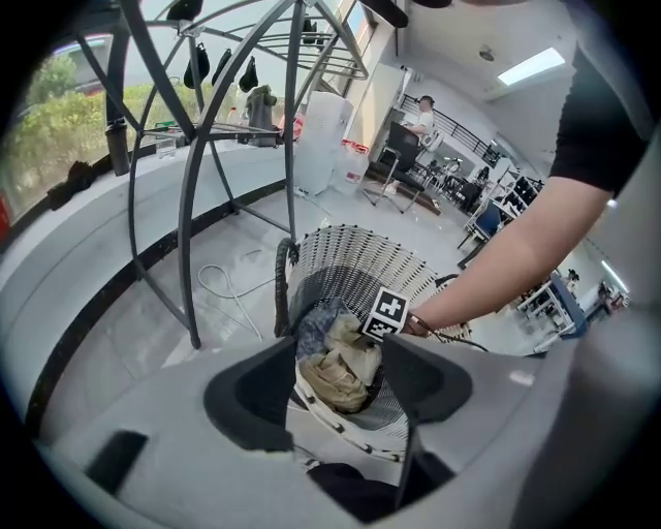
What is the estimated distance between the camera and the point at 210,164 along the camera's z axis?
1.778ft

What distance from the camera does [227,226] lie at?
2.497ft

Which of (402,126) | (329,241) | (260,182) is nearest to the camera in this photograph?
(329,241)

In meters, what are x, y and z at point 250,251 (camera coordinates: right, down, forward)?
(-0.412, -0.046, 0.706)

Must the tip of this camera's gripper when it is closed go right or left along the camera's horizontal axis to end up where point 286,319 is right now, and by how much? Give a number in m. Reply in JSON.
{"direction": "left", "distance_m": 0.057}

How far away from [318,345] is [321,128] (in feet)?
4.442

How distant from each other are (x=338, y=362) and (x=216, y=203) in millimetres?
926

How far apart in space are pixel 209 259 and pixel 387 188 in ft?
8.508

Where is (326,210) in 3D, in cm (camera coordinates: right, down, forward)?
(-6.7, -41.6, 123.9)

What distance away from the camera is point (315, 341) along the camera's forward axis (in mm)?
456

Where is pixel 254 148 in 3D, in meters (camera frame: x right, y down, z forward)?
(-0.465, -0.653, 0.728)

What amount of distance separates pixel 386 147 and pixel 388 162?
0.655 ft

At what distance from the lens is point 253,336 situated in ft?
1.536

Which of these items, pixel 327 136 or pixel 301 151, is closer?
pixel 327 136

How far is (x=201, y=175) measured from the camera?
532 mm

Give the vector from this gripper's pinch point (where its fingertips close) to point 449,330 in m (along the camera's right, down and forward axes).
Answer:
(0.236, 0.094, 0.163)

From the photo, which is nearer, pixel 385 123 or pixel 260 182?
pixel 260 182

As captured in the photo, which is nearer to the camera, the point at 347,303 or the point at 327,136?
the point at 347,303

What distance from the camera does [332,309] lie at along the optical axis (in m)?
0.518

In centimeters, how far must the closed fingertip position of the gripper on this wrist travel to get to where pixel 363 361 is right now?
38.9

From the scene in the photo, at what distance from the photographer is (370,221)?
1.371 m

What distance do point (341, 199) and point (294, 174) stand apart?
1.655 ft

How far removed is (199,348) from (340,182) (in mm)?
1733

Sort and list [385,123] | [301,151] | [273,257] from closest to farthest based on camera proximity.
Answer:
[273,257] < [301,151] < [385,123]

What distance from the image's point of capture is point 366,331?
0.300 metres

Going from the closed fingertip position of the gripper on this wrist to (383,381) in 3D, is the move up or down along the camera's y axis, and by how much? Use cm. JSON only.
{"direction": "down", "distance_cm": 29.6}

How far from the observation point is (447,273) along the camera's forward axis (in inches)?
48.73
